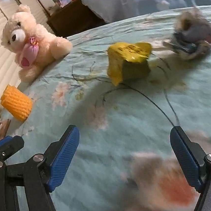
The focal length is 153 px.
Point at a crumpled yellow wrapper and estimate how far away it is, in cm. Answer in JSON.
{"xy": [129, 62], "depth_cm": 16.9}
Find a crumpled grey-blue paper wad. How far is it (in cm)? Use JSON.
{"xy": [194, 34], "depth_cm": 16.3}
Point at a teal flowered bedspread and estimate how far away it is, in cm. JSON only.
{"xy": [206, 105], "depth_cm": 13.2}
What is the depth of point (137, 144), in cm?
14.1
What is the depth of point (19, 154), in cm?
21.1
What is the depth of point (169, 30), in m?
0.243
